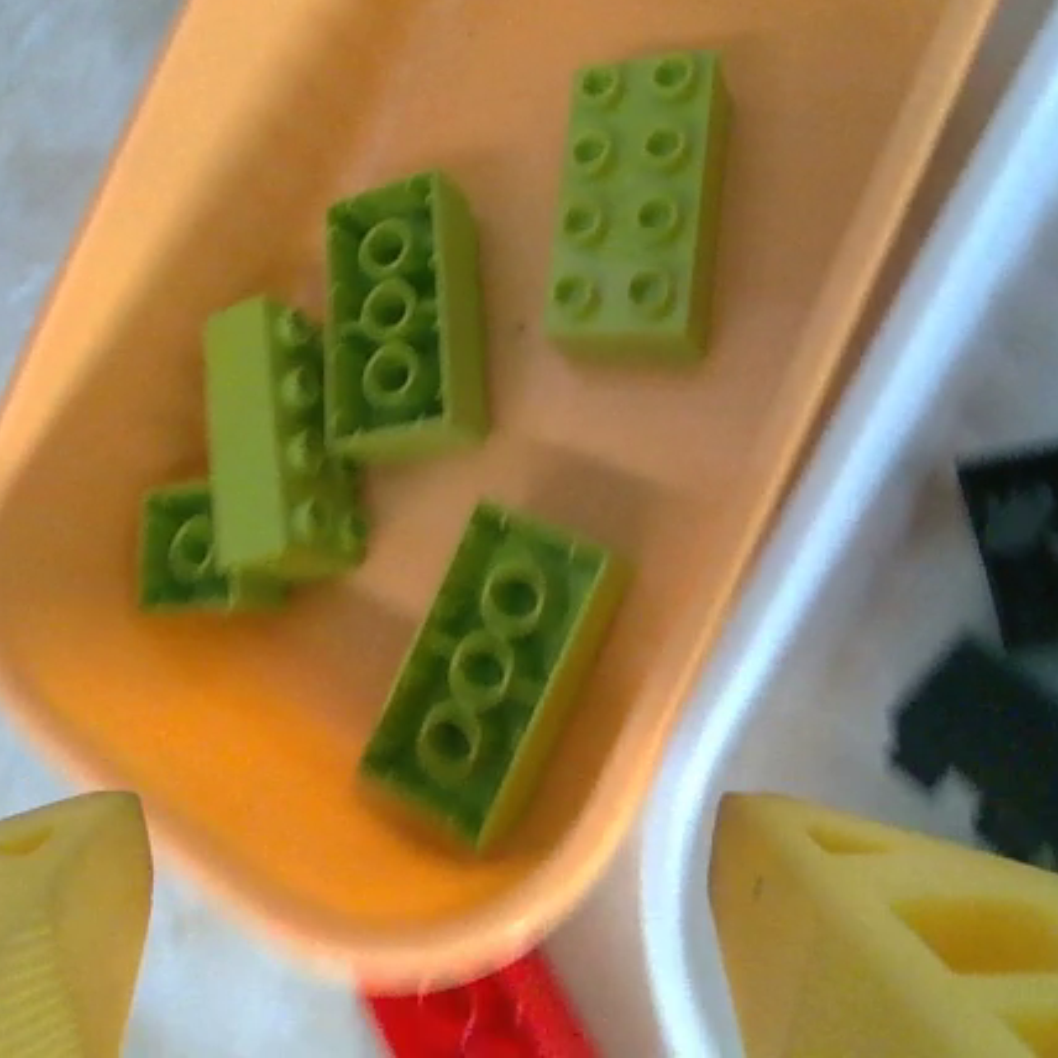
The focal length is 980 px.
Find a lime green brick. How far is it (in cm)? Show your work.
Pixel: (406, 327)
Edges: (406, 179), (406, 456)
Span in pixels = 456 - 179 = 277 px
Actual span: about 6.5 cm
Depth = focal length * actual span / span in pixels = 980 * 6.5 / 277 = 23.0 cm
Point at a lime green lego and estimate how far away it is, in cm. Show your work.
Pixel: (505, 648)
Edges: (427, 814), (559, 529)
Span in pixels = sqrt((559 - 427)^2 + (814 - 529)^2) = 314 px
Actual span: about 6.3 cm
Depth = focal length * actual span / span in pixels = 980 * 6.3 / 314 = 19.7 cm
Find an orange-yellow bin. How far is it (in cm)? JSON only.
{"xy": [384, 25], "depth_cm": 25.7}
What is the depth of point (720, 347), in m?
0.207
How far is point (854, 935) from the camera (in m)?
0.066
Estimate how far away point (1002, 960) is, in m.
0.071
